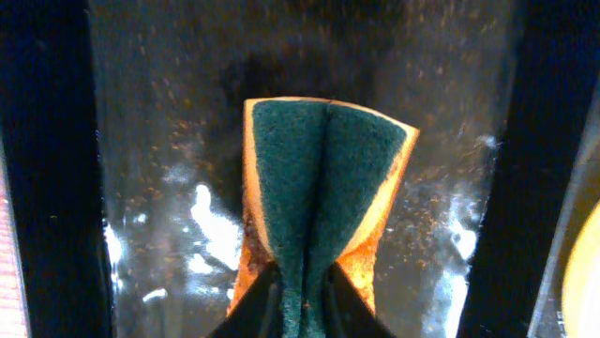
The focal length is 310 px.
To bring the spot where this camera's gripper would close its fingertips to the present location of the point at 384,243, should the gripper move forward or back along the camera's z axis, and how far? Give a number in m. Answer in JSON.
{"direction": "forward", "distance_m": 0.054}

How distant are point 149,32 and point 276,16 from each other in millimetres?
50

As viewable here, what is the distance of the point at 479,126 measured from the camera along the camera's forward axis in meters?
0.140

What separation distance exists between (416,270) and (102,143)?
6.18 inches

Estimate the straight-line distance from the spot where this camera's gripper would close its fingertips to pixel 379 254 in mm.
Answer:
68

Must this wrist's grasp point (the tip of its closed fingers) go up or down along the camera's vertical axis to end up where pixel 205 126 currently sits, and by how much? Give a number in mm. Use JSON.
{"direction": "up", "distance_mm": 52}

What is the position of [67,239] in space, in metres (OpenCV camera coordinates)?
(-0.087, 0.026, 0.112)

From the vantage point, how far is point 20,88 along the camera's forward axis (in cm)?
8.9

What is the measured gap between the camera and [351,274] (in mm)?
95

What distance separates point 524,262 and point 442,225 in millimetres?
35

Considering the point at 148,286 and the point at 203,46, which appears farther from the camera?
the point at 148,286

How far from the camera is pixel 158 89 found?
12.3 centimetres

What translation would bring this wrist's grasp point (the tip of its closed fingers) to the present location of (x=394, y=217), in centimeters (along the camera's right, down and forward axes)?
(4.5, -1.1, 5.1)

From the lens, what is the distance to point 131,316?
14.5 cm

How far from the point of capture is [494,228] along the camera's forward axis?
14.2cm

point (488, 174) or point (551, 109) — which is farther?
point (488, 174)

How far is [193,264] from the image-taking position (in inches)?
5.57

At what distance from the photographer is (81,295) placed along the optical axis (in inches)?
4.78

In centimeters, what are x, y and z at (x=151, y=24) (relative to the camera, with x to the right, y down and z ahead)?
(-5.8, -5.6, 11.7)

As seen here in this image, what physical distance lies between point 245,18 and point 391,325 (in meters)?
0.164

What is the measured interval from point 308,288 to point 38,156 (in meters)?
0.095

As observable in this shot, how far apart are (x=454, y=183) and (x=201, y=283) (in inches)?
5.10

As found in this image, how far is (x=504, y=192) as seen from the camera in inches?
5.39

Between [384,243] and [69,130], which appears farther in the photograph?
[384,243]

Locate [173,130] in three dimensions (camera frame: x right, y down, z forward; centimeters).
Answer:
(-5.4, -1.6, 12.7)
